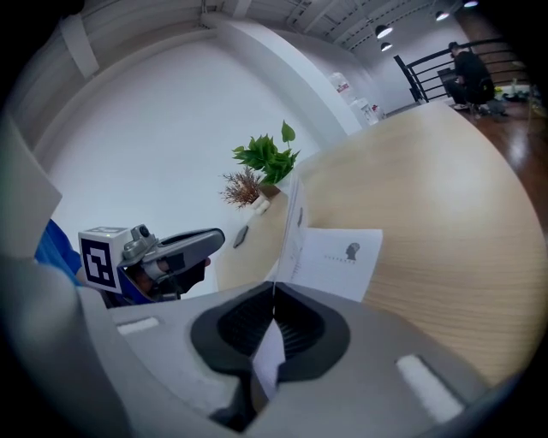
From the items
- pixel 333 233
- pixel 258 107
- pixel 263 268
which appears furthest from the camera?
pixel 258 107

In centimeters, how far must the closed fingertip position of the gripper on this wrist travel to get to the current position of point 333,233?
16.7

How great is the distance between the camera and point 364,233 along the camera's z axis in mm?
177

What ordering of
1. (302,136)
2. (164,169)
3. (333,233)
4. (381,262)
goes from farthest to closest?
(302,136) → (164,169) → (333,233) → (381,262)

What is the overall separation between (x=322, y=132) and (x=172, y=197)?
1444mm

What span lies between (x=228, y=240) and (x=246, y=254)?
1.261ft

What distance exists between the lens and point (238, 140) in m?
0.828

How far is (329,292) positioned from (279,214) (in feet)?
1.273

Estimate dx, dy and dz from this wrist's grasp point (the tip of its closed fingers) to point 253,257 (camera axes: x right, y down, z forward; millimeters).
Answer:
(-65, 82, 303)

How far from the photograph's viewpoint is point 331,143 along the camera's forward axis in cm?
120.5

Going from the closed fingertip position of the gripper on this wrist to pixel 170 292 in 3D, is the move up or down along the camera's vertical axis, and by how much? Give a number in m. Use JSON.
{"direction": "down", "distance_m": 0.053}

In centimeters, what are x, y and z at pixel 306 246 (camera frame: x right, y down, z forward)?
(6.1, 6.0, 25.1)

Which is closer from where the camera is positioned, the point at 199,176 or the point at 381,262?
the point at 381,262

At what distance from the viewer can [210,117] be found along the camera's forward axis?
72.3cm

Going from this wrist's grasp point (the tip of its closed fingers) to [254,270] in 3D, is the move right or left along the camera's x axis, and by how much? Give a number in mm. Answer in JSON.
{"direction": "left", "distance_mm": 53}

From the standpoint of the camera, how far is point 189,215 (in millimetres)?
693

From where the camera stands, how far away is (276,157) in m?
0.442

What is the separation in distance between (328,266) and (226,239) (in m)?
0.739

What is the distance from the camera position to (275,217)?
524mm

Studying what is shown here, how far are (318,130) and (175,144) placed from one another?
128.9 centimetres

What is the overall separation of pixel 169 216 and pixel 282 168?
70.2cm

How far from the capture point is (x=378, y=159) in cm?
27.9

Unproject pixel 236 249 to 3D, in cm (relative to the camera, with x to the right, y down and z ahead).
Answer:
(-19.0, 15.8, 60.3)

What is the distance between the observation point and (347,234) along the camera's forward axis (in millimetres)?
200

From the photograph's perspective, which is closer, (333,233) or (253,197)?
(333,233)

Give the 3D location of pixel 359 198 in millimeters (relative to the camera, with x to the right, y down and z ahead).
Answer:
(181, -41, 249)

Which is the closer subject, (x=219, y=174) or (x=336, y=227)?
(x=336, y=227)
